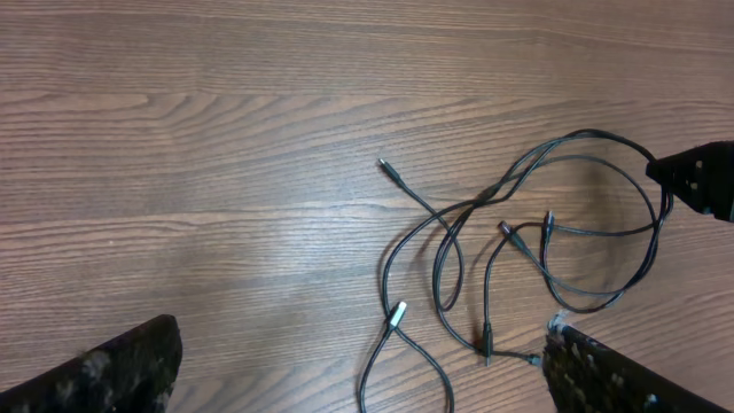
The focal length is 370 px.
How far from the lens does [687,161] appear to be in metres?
0.356

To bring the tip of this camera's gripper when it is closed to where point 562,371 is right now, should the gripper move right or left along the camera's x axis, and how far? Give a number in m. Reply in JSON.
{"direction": "right", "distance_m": 0.048}

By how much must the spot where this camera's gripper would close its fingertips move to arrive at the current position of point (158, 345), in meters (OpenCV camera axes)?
(-0.047, -0.002, -0.010)

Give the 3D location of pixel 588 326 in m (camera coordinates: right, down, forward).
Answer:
(0.273, 0.148, 0.457)

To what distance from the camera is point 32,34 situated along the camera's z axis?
1.159 feet

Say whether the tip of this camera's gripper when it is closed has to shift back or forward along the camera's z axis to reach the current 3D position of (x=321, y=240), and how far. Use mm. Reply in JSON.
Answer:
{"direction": "forward", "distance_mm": 297}

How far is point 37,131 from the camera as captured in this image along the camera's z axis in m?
0.342

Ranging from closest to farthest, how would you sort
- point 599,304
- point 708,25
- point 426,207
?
1. point 426,207
2. point 599,304
3. point 708,25

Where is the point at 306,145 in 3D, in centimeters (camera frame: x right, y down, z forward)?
(-6.6, -6.7, 40.4)

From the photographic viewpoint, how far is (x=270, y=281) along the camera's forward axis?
14.67 inches

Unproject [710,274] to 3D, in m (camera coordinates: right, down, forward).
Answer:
(0.482, 0.095, 0.520)

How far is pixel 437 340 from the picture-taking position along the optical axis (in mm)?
407

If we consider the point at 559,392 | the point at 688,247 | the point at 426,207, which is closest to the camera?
the point at 559,392

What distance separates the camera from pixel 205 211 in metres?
0.368

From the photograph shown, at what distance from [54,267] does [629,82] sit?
28.77 inches

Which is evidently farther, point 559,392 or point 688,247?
point 688,247

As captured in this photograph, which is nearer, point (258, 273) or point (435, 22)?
point (258, 273)

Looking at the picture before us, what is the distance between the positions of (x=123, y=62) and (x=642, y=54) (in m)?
0.687

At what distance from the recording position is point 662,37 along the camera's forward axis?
1.865 feet

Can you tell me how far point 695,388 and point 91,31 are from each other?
0.823 metres

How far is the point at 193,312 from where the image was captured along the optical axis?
0.351 meters

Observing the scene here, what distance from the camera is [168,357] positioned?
8.9 cm

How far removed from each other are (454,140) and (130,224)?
1.172 feet

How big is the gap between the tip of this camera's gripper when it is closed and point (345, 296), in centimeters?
30.1

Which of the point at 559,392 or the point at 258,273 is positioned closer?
the point at 559,392

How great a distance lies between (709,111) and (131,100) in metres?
0.789

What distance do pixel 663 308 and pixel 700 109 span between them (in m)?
0.316
